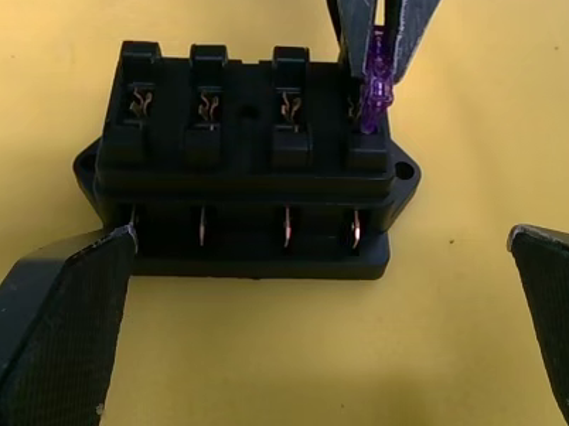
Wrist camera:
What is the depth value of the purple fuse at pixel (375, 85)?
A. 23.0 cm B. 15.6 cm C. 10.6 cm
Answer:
C. 10.6 cm
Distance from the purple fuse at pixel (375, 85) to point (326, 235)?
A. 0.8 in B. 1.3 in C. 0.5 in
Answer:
B. 1.3 in
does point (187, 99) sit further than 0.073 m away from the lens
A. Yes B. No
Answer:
A. Yes
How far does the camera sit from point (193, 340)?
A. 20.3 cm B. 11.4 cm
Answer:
B. 11.4 cm
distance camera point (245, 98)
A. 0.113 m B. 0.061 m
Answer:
A. 0.113 m
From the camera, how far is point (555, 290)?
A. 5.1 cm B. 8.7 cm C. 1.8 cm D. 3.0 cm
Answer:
B. 8.7 cm
